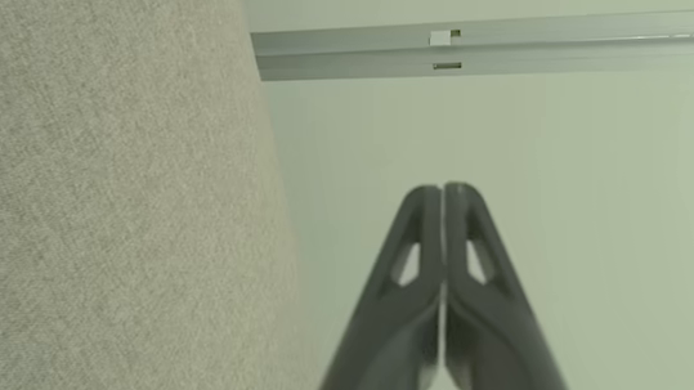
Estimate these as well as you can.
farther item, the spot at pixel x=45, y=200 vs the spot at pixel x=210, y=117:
The spot at pixel x=210, y=117.
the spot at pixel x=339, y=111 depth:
0.815 m.
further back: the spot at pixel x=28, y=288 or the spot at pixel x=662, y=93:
The spot at pixel x=662, y=93.
